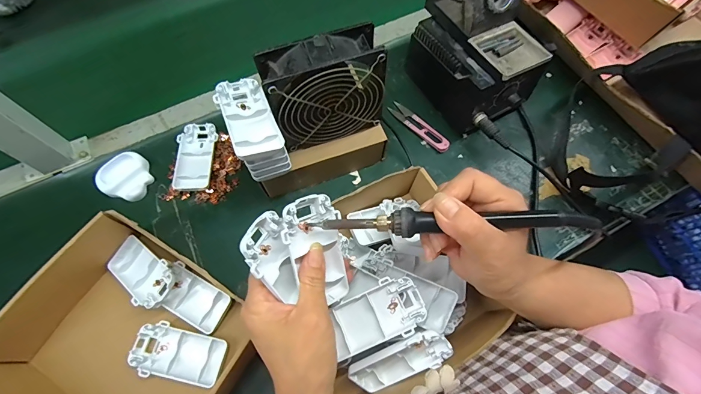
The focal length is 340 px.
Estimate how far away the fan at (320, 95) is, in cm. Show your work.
Edge pixels: (263, 92), (386, 53)
Actual size across the view ≈ 13.6 cm
Size in pixels = √((386 - 263)² + (92 - 53)²) = 129 px
Distance from the camera = focal length × actual size / size in pixels = 340 × 13.6 / 129 = 35.8 cm
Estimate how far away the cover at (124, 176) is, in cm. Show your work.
Edge pixels: (94, 179), (154, 179)
Actual size across the view ≈ 7.8 cm
Size in pixels = 154 - 94 = 60 px
Distance from the camera = focal length × actual size / size in pixels = 340 × 7.8 / 60 = 44.2 cm
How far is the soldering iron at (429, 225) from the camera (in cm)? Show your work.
Edge pixels: (303, 224), (602, 222)
Actual size across the view ≈ 22.3 cm
Size in pixels = √((602 - 303)² + (224 - 222)²) = 299 px
Distance from the camera = focal length × actual size / size in pixels = 340 × 22.3 / 299 = 25.4 cm
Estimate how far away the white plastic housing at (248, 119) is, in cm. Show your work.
Edge pixels: (226, 81), (257, 154)
Actual size across the view ≈ 7.8 cm
Size in pixels = √((257 - 226)² + (154 - 81)²) = 79 px
Distance from the camera = focal length × actual size / size in pixels = 340 × 7.8 / 79 = 33.6 cm
